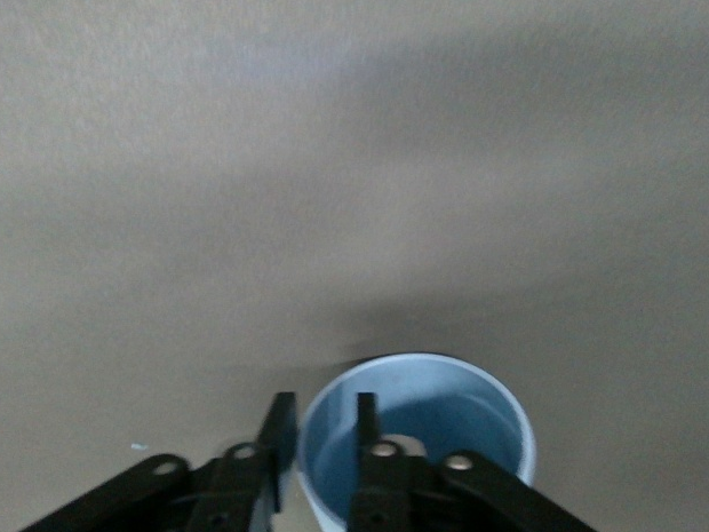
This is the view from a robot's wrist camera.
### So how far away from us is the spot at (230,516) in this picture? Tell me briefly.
Looks like 8.7 centimetres.

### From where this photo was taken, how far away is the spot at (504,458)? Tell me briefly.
Around 15.6 centimetres.

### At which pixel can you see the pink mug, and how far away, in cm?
The camera can't see the pink mug from here.

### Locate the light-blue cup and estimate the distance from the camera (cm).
(443,402), 17.6 centimetres

